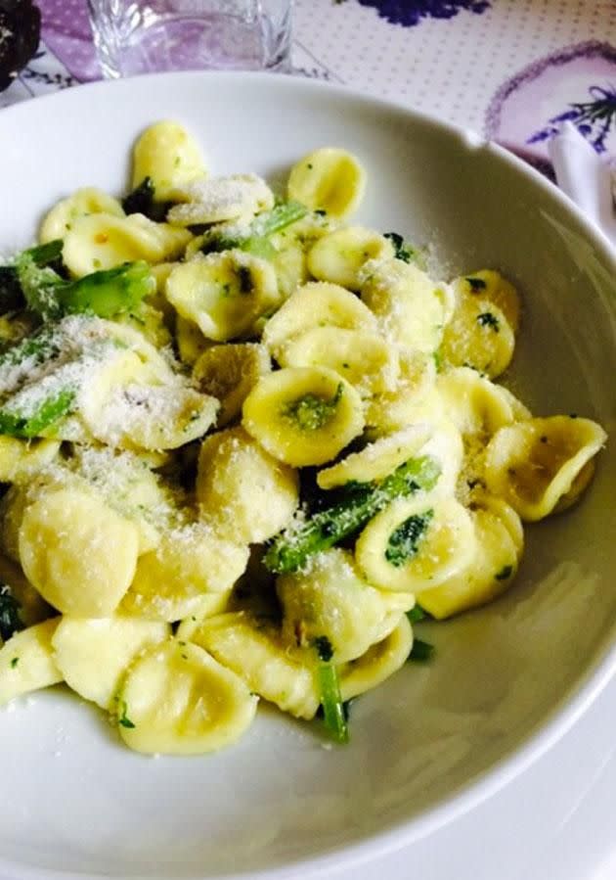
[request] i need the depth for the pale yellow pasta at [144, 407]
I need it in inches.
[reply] 13.2
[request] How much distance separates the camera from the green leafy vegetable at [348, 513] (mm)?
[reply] 323
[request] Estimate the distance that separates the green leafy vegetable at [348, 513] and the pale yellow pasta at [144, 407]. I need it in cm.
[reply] 4.7
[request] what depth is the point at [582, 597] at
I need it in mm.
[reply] 321
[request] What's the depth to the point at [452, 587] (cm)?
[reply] 32.7
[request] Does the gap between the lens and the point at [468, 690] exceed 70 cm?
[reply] no
